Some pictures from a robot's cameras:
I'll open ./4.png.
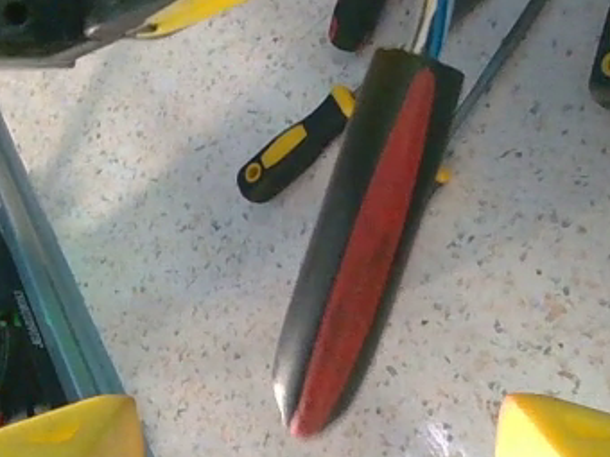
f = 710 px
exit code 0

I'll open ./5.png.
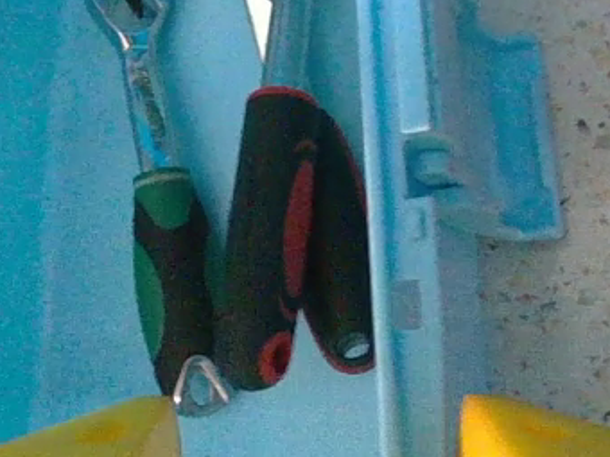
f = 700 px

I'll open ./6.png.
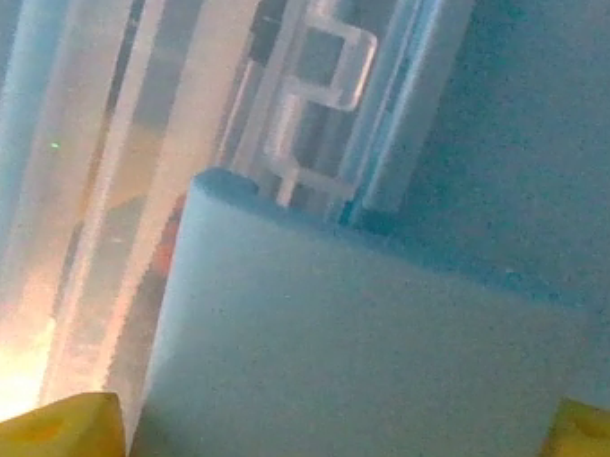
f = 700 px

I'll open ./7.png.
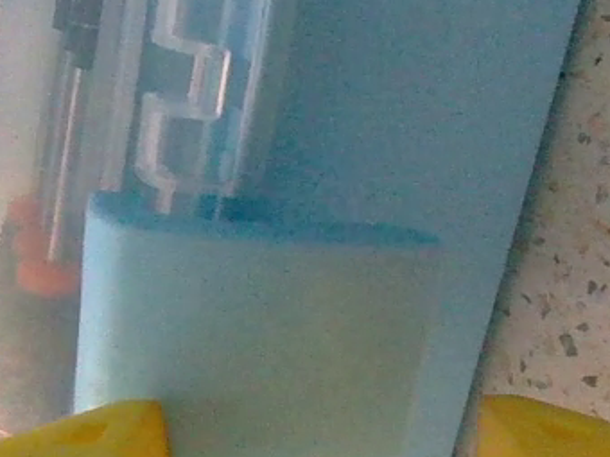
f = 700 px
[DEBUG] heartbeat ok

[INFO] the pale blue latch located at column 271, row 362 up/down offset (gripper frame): Up: 0.9 centimetres.
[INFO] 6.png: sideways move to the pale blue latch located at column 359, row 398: Right: 0.4 centimetres.
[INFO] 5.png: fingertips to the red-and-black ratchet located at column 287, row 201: 6.6 centimetres.
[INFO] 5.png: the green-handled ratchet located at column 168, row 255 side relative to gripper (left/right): Left.
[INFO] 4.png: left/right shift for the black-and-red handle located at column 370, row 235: Right: 0.8 centimetres.
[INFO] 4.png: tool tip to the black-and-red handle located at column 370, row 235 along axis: 2.6 centimetres.
